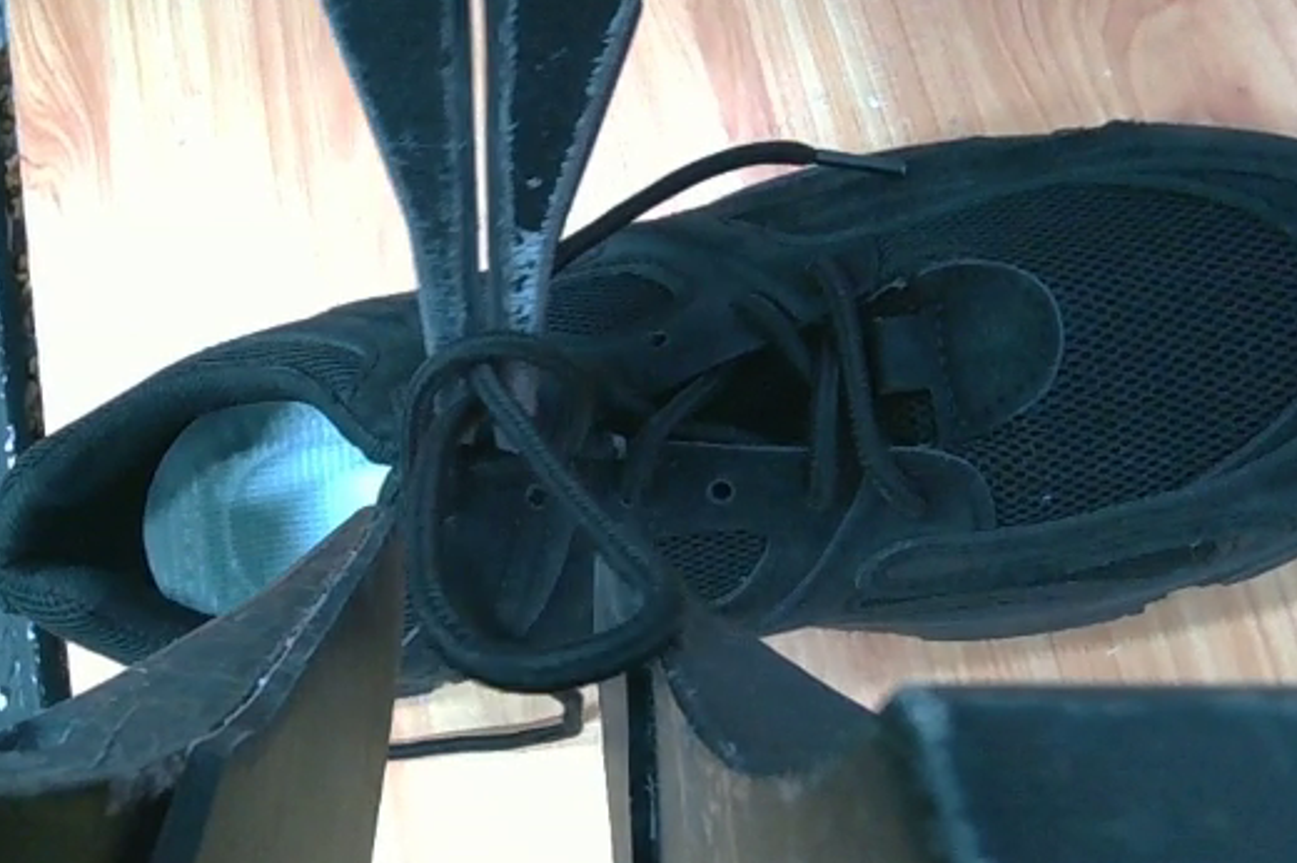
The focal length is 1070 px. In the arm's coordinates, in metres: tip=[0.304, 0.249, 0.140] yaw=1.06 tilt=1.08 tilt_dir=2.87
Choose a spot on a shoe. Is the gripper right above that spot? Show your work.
Shoe: at (1028, 380)
Going straight down, the gripper lands at: (727, 556)
Offset right in the image: about 0.070 m
Offset up in the image: about 0.025 m
Image right, in the arm's axes = (cos(yaw), sin(yaw)) = (cos(1.06), sin(1.06)) = (0.489, 0.872)
Image up, in the arm's axes = (-sin(yaw), cos(yaw)) = (-0.872, 0.489)
Move = offset right * image right + offset up * image up = 0.070 * (0.489, 0.872) + 0.025 * (-0.872, 0.489) = (0.012, 0.073) m
Goal = tip + move = (0.304, 0.249) + (0.012, 0.073) = (0.316, 0.322) m
Length of the move = sqrt(0.012^2 + 0.073^2) = 0.074 m
Lined up (within 0.02 m)? 0.074 >= 0.02, so no
